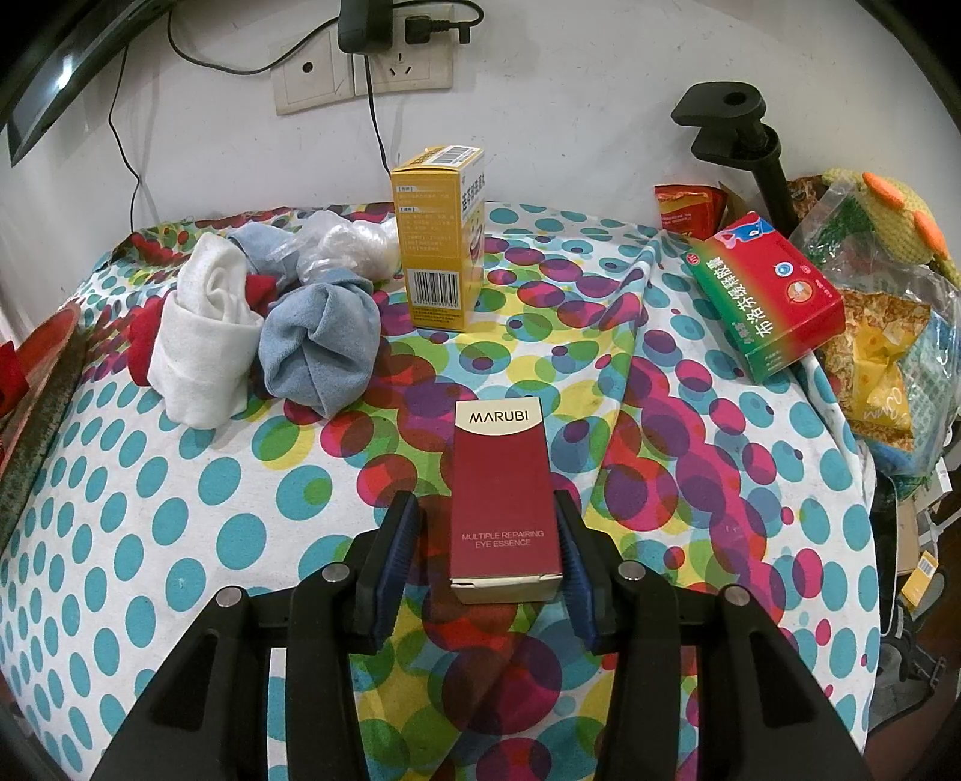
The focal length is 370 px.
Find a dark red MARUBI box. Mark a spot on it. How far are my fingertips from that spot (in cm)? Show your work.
Where the fingertips would meet: at (482, 509), depth ≈ 12.9 cm
Dark red MARUBI box: at (502, 469), depth ≈ 10.5 cm
Forward = object depth - fingertip depth = 10.5 - 12.9 = -2.4 cm
Right of the fingertips ≈ 0.6 cm
Down from the fingertips ≈ -1.9 cm
Straight-line distance = √(forward² + right² + down²) = √((-2.4)² + 0.6² + (-1.9)²) = 3.1 cm
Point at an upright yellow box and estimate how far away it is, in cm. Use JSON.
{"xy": [442, 241], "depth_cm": 15.0}
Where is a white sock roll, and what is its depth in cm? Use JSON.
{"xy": [205, 337], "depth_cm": 12.1}
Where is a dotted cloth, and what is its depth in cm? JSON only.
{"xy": [181, 511], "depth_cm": 12.2}
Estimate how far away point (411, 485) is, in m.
0.136
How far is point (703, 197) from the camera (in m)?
0.249
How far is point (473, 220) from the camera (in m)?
0.162
